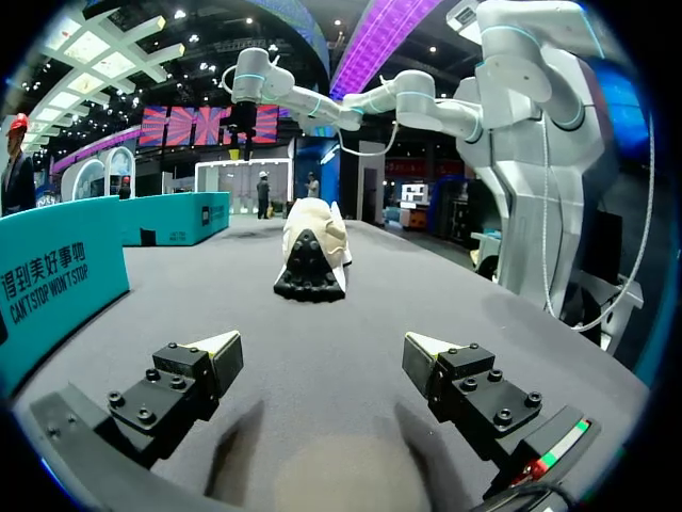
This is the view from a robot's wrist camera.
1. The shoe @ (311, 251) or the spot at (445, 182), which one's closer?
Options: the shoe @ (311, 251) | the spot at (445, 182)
the shoe @ (311, 251)
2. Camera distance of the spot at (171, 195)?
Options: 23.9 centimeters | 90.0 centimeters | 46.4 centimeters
46.4 centimeters
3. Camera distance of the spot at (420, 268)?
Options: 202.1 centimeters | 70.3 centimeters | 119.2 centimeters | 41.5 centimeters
41.5 centimeters
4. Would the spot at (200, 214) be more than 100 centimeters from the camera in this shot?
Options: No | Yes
No
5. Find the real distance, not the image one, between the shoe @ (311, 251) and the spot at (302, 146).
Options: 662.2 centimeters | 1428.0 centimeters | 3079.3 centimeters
662.2 centimeters
